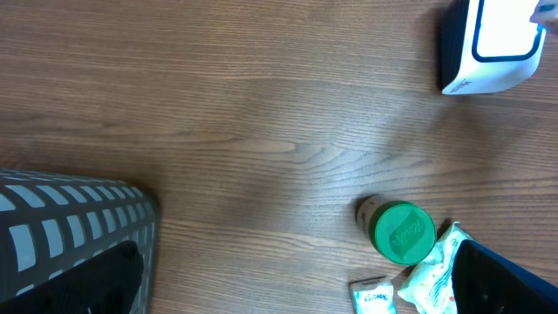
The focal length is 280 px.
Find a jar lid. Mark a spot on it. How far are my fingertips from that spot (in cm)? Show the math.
Where the fingertips would meet: at (277, 258), depth ≈ 9.5 cm
Jar lid: at (404, 231), depth ≈ 29.7 cm
Ahead = object depth − fingertip depth = 29.7 − 9.5 = 20.2 cm
Right of the fingertips ≈ 13.2 cm
Down from the fingertips ≈ 4.4 cm
Straight-line distance = √(ahead² + right² + down²) = √(20.2² + 13.2² + 4.4²) = 24.5 cm
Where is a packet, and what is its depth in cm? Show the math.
Pixel: (372, 290)
Edge pixels: (352, 300), (392, 294)
Apparent size = √((392 − 352)² + (300 − 294)²) = 40 px
Real size ≈ 5.1 cm
Depth = focal length × real size ÷ apparent size = 280 × 5.1 ÷ 40 = 35.7 cm
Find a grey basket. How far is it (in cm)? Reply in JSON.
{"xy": [71, 215], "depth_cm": 20.1}
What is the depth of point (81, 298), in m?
0.064
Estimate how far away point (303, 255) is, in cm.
38.4
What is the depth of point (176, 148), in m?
0.393
